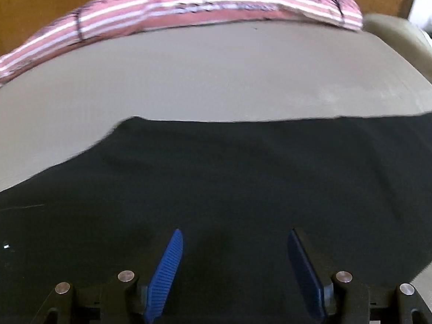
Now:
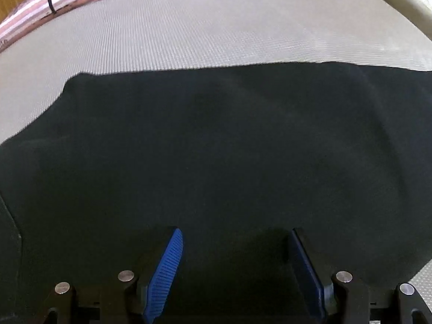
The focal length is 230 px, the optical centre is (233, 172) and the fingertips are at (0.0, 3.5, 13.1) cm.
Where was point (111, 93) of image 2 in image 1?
[160, 138]
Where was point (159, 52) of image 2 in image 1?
[189, 98]
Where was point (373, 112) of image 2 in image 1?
[374, 159]
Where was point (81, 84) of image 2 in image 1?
[133, 127]
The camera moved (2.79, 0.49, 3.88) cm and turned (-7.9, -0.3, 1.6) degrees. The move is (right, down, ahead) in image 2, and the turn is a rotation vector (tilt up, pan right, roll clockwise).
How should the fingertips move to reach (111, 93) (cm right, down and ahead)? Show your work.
Same point in image 1: (160, 138)
Lens distortion: too large to triangulate
Depth by eye: about 15.9 cm
Right of the camera: about -9.8 cm
Down from the camera: about -6.3 cm
From the fingertips = (right, down, depth) - fingertips = (-9.8, -6.3, 15.9) - (0.0, 3.5, 13.1) = (-9.8, -9.8, 2.8) cm
Between the fingers? no
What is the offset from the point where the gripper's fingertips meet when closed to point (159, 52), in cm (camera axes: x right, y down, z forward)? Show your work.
Same point in image 1: (189, 98)
Lens distortion: too large to triangulate
Depth by eye: about 19.9 cm
Right of the camera: about -7.4 cm
Down from the camera: about -12.0 cm
From the fingertips = (right, down, depth) - fingertips = (-7.4, -12.0, 19.9) - (0.0, 3.5, 13.1) = (-7.4, -15.5, 6.8) cm
Between the fingers? no
